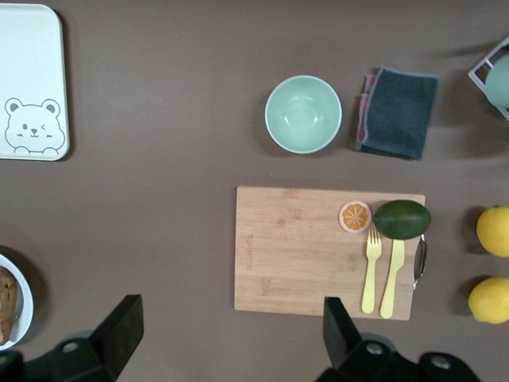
**Question:** Measure how far the orange slice seen at (354,216) is from the gripper's fingertips.
**Answer:** ~42.1 cm

**Question:** How far do I need to slide sideways to line up with the cutting board seen at (296,256)?
**Answer:** 8.8 cm right

**Question:** Guess how far the cutting board seen at (296,256) is from the lens.
**Answer:** ~56.6 cm

